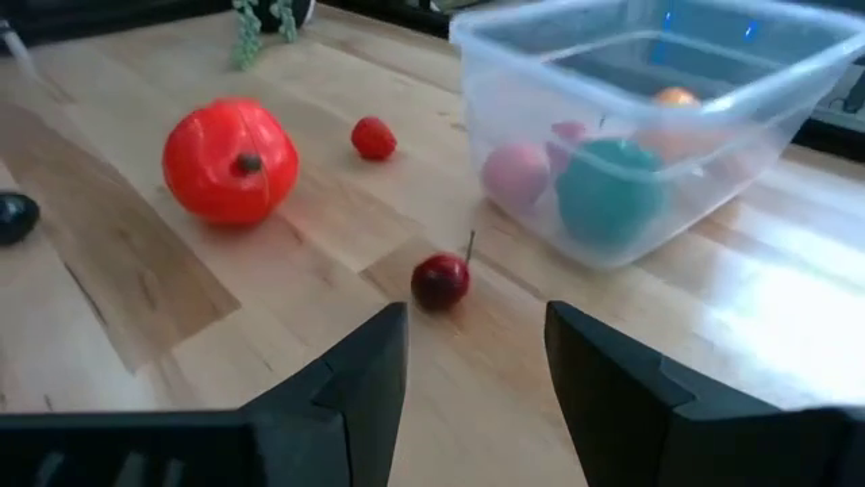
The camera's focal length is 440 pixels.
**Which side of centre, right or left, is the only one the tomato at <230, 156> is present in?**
left

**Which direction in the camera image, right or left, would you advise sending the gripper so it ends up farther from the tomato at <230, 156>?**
right

